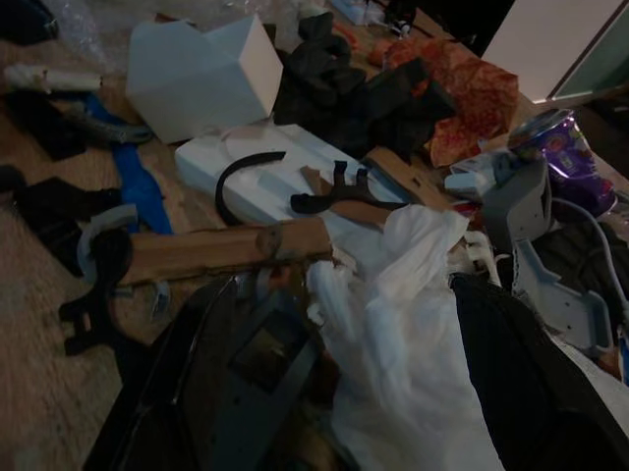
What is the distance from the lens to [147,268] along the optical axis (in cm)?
21.6

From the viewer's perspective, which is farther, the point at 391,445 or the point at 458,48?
the point at 458,48

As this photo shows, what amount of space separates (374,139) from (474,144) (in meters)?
0.102

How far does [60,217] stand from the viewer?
0.782 ft

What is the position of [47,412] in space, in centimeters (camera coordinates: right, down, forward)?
(-11.8, 8.2, 17.8)

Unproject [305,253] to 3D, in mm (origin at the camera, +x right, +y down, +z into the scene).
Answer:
(-4, 14, 229)

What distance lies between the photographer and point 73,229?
0.236 meters

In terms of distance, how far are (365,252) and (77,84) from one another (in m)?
0.257

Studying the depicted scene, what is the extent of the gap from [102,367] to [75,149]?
0.163 meters

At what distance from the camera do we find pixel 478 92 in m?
0.354

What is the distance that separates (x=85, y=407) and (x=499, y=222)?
0.269m

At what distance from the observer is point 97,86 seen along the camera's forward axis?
31.3 cm

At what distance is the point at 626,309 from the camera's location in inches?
10.07

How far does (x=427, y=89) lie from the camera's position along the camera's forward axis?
316mm

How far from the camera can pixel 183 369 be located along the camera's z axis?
70mm

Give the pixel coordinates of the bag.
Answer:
(403, 335)

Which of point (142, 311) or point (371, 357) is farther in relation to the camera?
point (142, 311)

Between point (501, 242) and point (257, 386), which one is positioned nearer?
point (257, 386)
